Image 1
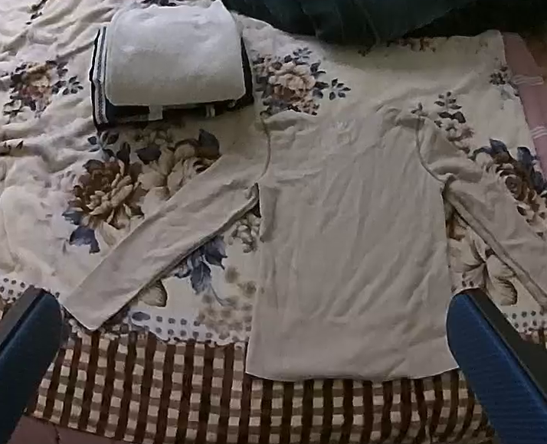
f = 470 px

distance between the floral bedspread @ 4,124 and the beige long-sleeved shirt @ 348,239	799 millimetres
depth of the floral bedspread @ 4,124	929 millimetres
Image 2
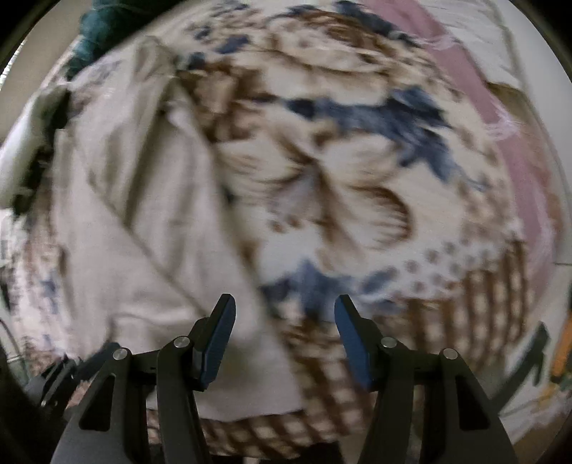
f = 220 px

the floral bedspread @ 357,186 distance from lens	130 millimetres
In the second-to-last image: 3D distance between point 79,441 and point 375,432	501 millimetres
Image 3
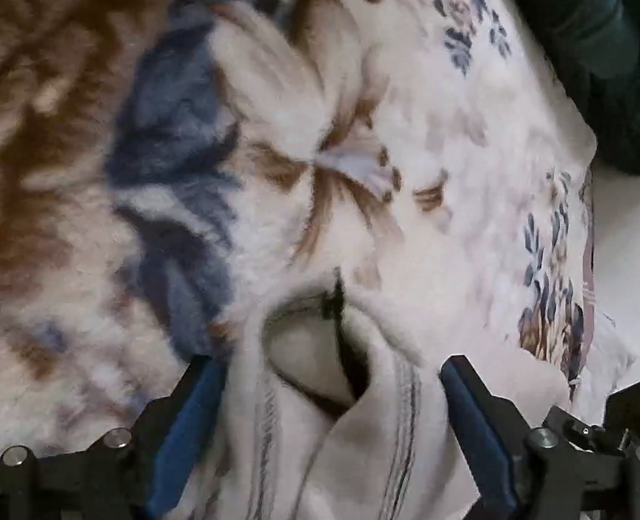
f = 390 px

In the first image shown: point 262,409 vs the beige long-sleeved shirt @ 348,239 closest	Point 262,409
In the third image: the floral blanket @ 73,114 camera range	72 millimetres
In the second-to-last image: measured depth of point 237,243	141 millimetres
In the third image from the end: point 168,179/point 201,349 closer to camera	Point 201,349
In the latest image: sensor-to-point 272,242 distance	114 millimetres
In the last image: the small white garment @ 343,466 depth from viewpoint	97 millimetres
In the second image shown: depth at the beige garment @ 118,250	141 millimetres
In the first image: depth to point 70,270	787 millimetres
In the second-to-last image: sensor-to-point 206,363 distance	64 millimetres
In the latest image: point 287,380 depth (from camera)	107 millimetres
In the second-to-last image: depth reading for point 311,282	134 millimetres
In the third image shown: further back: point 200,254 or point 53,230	Point 200,254
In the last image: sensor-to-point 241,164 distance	106 millimetres
